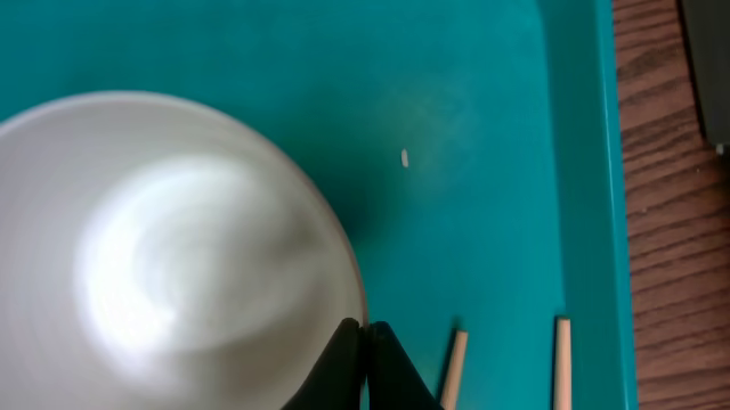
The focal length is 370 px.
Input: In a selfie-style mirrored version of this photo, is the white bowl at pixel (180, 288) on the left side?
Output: no
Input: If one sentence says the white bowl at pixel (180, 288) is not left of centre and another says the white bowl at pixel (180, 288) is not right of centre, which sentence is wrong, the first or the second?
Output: the first
